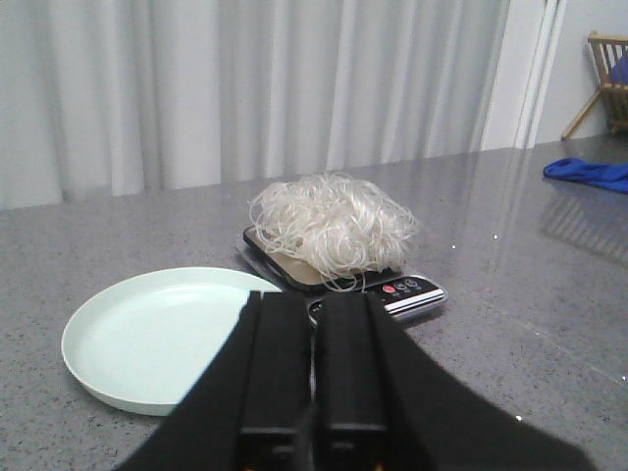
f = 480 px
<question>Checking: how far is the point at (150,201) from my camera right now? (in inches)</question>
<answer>It's roughly 27.7 in from the lens.</answer>
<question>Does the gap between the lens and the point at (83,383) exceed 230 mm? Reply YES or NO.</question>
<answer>YES.</answer>
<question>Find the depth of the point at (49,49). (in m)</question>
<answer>The depth is 0.621 m.</answer>
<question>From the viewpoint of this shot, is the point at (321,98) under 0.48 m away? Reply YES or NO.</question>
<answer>NO.</answer>
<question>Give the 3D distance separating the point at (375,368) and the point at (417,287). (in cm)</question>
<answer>That's roughly 39.6 cm.</answer>
